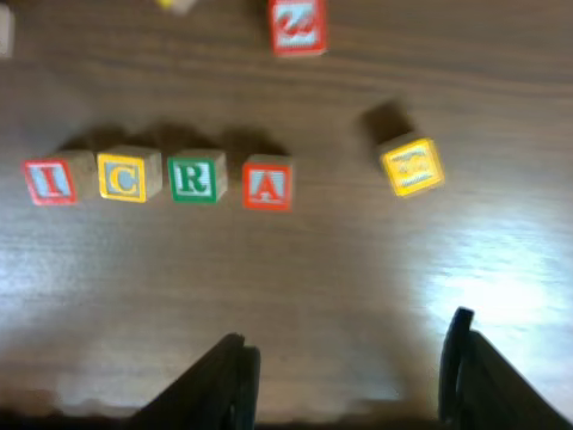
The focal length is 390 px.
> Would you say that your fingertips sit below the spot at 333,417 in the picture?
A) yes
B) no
B
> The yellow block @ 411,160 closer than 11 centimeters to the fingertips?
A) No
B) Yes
A
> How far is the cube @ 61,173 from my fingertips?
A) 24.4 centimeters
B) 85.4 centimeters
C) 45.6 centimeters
A
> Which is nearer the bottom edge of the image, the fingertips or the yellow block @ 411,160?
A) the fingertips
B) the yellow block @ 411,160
A
